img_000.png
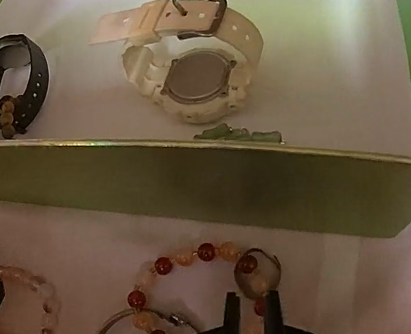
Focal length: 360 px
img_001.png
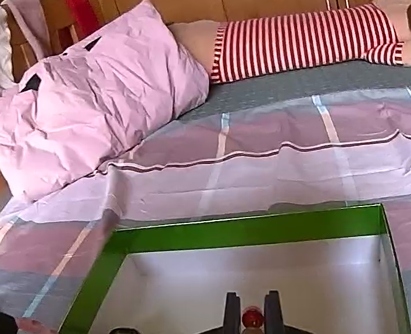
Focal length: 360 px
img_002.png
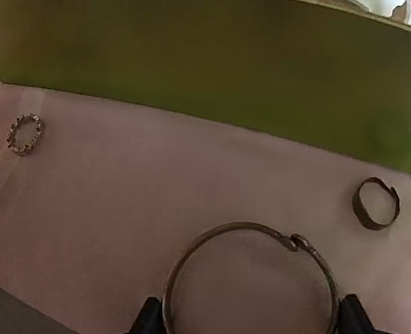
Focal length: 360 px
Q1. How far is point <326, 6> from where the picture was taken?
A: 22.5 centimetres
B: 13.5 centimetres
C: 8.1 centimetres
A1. C: 8.1 centimetres

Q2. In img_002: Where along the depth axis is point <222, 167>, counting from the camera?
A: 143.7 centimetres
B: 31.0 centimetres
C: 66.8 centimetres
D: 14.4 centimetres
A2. D: 14.4 centimetres

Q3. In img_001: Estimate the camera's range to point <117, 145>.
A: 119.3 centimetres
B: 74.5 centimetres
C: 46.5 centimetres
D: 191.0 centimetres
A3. B: 74.5 centimetres

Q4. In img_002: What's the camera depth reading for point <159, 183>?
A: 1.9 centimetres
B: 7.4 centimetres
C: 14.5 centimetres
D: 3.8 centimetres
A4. C: 14.5 centimetres

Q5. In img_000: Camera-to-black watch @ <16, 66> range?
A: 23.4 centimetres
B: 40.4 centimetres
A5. A: 23.4 centimetres

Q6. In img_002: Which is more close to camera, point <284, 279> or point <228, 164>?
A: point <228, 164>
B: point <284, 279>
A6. B: point <284, 279>

